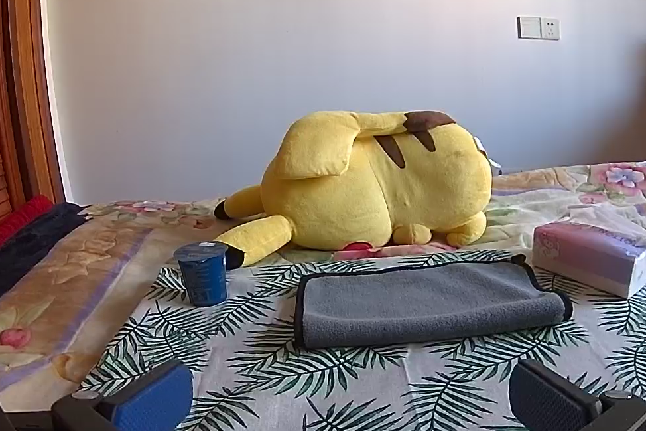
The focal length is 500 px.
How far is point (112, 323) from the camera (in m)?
0.565
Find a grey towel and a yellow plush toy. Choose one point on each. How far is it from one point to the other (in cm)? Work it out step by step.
Grey towel: at (426, 305), depth ≈ 54.3 cm
Yellow plush toy: at (370, 195), depth ≈ 77.0 cm
Offset in the image plane ≈ 15.6 cm
Depth offset = 77.0 - 54.3 = 22.7 cm
Straight-line distance = √(offset in the image plane² + depth offset²) = √(15.6² + 22.7²) = 27.5 cm
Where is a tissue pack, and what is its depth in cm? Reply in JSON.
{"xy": [592, 258], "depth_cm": 56.6}
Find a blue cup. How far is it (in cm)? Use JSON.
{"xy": [202, 278], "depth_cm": 57.2}
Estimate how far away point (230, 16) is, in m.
1.590
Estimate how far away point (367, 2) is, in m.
1.590
